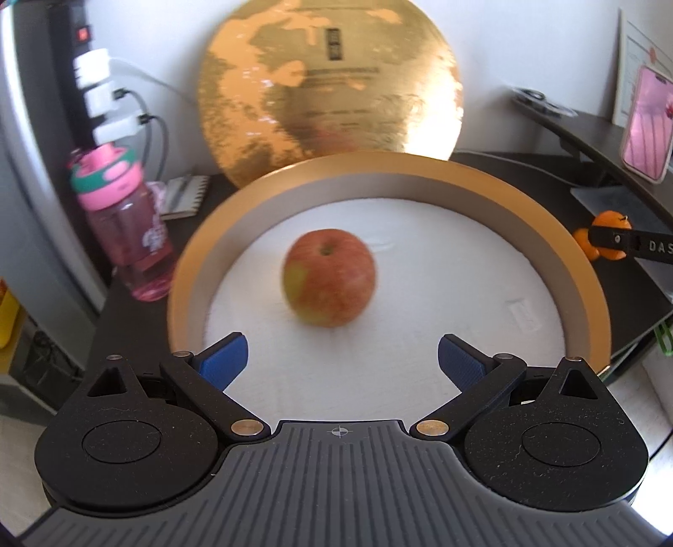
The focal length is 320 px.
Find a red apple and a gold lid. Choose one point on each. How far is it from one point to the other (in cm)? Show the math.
Red apple: pixel (329, 277), depth: about 22.7 cm
Gold lid: pixel (332, 83), depth: about 35.6 cm
Offset in the image plane: about 23.9 cm
Depth offset = 35.6 - 22.7 = 12.9 cm
Distance = sqrt(offset in the image plane^2 + depth offset^2) = sqrt(23.9^2 + 12.9^2) = 27.2 cm
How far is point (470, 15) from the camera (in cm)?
38.3
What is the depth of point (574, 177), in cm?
53.1
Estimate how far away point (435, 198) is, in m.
0.39
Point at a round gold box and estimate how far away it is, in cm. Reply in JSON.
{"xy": [559, 260], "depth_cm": 26.9}
